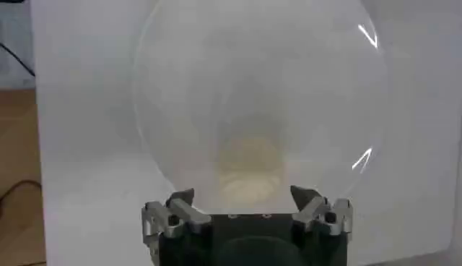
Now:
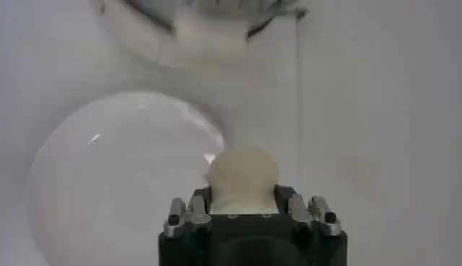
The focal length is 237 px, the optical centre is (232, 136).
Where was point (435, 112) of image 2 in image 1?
out of view
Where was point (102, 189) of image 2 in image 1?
[218, 91]
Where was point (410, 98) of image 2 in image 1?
out of view
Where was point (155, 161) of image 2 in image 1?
[283, 60]
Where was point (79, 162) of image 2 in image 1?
[192, 51]
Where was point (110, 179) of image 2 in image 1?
[228, 79]
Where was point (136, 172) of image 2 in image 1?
[260, 73]
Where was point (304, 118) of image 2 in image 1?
out of view
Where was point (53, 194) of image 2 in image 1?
[164, 90]
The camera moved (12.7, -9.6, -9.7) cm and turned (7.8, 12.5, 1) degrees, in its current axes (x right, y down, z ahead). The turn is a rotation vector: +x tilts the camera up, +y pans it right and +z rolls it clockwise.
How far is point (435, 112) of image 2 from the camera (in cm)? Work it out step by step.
Same point in image 1: out of view, so can't triangulate
Depth by eye ≈ 72.6 cm
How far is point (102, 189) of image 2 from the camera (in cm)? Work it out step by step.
Same point in image 1: (218, 91)
Lens distortion: small
Without the rotation = (218, 91) rotated by (-7.8, -12.5, -1) degrees = (165, 124)
Shift in y = 124 − 189 = -65 px
Pixels from centre = 124 − 136 = -12 px
Depth = (focal length × move down − pixels from centre × move ahead) / shift = (237 × (-9.6) − (-12) × (-9.7)) / (-65) = (-2275.2 − 116.4) / (-65) = -2391.6 / (-65) = 36.8 cm
